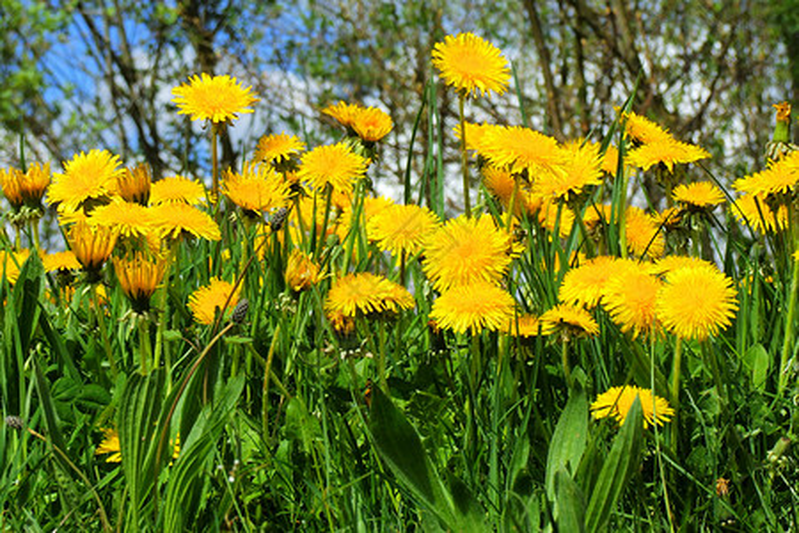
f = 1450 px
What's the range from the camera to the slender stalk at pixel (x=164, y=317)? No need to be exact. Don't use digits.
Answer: Eighty centimetres.
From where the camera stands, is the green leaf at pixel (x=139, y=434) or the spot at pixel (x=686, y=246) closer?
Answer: The green leaf at pixel (x=139, y=434).
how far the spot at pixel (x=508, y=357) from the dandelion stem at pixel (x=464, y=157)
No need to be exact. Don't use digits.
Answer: Twelve centimetres.
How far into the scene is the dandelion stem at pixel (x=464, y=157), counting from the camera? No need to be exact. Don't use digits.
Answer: Seventy-eight centimetres.
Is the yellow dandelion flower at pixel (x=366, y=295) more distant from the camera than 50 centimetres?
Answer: Yes.
